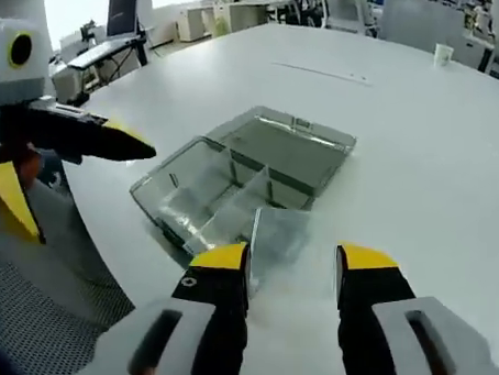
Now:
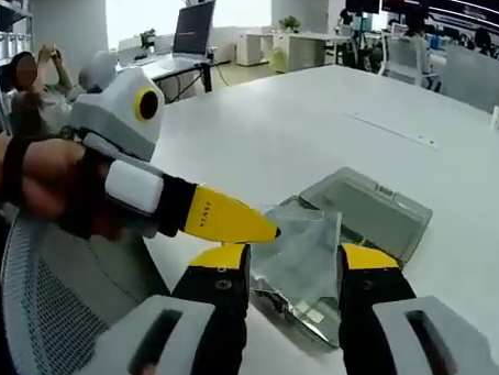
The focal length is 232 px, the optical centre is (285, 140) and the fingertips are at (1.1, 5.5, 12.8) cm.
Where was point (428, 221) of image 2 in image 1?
[350, 149]
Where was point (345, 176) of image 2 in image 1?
[259, 114]
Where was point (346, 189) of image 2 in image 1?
[260, 127]
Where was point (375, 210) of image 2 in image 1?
[290, 143]
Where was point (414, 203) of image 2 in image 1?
[335, 132]
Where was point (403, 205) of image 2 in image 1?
[322, 135]
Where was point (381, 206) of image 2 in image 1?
[297, 138]
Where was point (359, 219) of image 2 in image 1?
[272, 153]
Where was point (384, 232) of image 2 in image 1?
[299, 164]
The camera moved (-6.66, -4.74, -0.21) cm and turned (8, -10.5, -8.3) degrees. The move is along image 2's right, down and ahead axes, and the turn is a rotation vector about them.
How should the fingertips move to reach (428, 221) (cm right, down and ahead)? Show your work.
Match in image 1: (350, 149)
Lens distortion: too large to triangulate
Depth ≈ 26.0 cm
Right of the camera ≈ 19.5 cm
Down from the camera ≈ 11.1 cm
Offset = (right, down, depth) − fingertips = (19.5, 11.1, 26.0) − (1.1, 5.5, 12.8) = (18.4, 5.6, 13.2) cm
Between the fingers? no
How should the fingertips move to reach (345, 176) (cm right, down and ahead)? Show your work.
Match in image 1: (259, 114)
Lens distortion: small
With the camera's turn undone = (259, 114) rotated by (-8, 10.5, 8.3) degrees = (303, 146)
Parallax in x = 303 − 345 = -42 px
Pixels from centre = 303 − 285 = 18 px
Depth = (focal length × move right − pixels from centre × move ahead) ÷ parallax = (232 × (-6.66) − 18 × (-0.21)) ÷ (-42) = (-1545.12 − (-3.78)) ÷ (-42) = -1541.34 ÷ (-42) = 36.7 cm
Right of the camera ≈ 9.8 cm
Down from the camera ≈ 5.9 cm
Offset = (right, down, depth) − fingertips = (9.8, 5.9, 36.7) − (1.1, 5.5, 12.8) = (8.7, 0.4, 23.9) cm
Between the fingers? no
